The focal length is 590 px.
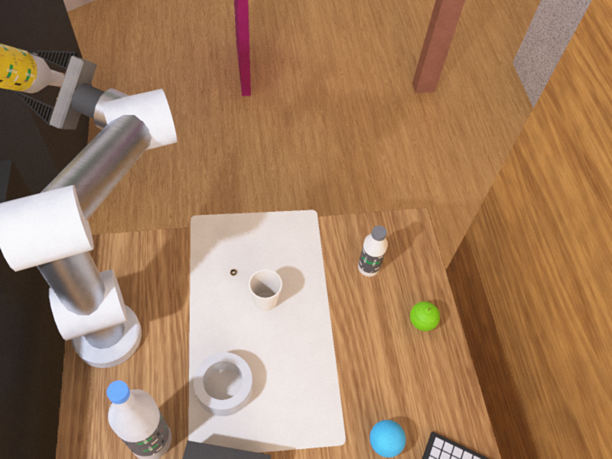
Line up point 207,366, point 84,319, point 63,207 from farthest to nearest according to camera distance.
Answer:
point 207,366
point 84,319
point 63,207

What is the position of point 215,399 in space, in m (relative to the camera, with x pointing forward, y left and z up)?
(1.105, 0.170, -0.319)

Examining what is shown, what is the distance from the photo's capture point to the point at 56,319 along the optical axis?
3.329ft

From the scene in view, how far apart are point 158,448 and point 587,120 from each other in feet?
3.093

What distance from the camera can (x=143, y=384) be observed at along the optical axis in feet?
3.810

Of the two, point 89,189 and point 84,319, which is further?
point 84,319

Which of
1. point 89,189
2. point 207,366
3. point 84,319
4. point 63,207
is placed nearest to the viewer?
point 63,207

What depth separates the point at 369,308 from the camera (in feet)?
4.192

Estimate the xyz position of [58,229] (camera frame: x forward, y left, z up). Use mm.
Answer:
(822, 345, 1)

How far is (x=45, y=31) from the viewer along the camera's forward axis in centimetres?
211.8

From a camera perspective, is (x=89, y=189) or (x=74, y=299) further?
(x=74, y=299)

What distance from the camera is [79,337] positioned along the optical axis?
3.834ft

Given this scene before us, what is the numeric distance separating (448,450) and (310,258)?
1.611 feet

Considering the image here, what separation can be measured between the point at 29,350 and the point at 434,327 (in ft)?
2.629

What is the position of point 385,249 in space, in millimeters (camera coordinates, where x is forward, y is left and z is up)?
(1238, -166, -43)

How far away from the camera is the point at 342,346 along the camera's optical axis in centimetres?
122.7

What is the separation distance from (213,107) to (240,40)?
0.368 meters

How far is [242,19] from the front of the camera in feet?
8.063

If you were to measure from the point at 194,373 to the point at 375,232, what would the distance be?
46.2 cm

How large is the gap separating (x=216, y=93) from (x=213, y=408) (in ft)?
6.589

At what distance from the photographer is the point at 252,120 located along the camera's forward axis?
275.2 cm

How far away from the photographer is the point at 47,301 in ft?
4.085

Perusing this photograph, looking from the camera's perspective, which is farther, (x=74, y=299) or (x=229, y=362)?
(x=229, y=362)
